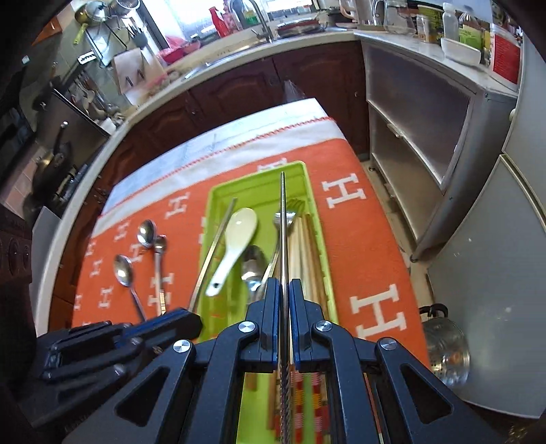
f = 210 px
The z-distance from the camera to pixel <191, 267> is 25.4 centimeters.
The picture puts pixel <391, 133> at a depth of 67.7 centimeters.
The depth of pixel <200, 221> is 29.2 centimeters.
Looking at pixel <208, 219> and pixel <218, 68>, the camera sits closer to pixel <208, 219>.
